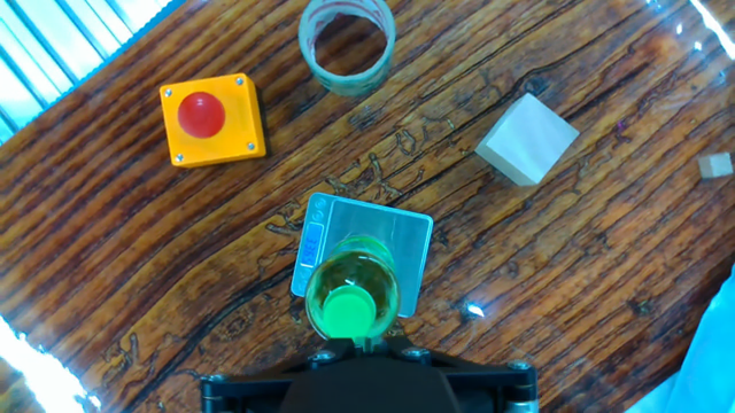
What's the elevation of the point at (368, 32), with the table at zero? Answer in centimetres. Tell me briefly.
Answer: Its height is 0.0 centimetres.
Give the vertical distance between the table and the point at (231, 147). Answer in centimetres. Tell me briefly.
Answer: It's 6.2 centimetres up.
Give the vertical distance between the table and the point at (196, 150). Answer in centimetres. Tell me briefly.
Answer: Its height is 6.1 centimetres.
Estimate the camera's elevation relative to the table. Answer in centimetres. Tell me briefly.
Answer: The camera is at 52.6 centimetres.
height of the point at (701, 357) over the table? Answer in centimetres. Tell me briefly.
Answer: It's 3.5 centimetres up.
